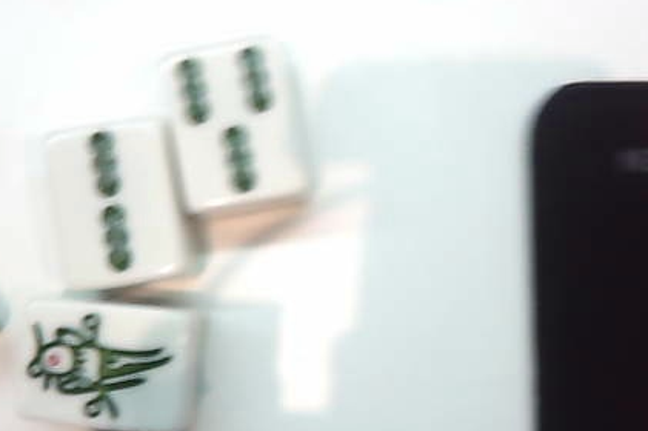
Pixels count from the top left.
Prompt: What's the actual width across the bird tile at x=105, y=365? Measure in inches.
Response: 1.3 inches

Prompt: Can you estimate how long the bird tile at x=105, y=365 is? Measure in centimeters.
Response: 4.7 centimeters

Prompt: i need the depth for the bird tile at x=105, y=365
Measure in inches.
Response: 7.2 inches

